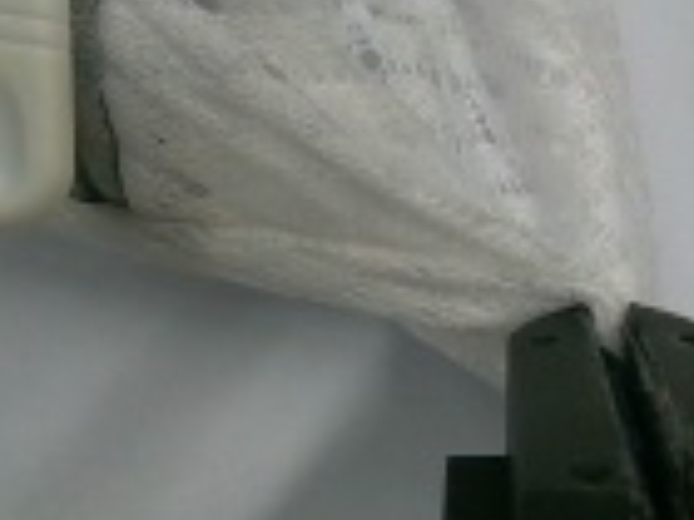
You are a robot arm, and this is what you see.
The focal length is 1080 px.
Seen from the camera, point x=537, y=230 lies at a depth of 101 millimetres.
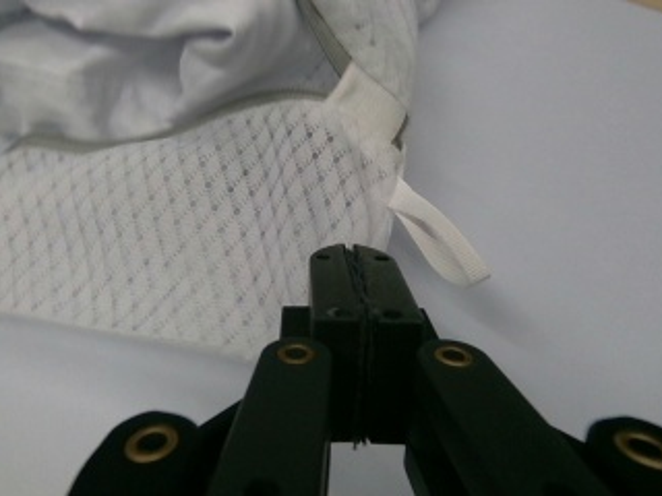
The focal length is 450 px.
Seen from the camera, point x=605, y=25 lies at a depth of 260 millimetres.
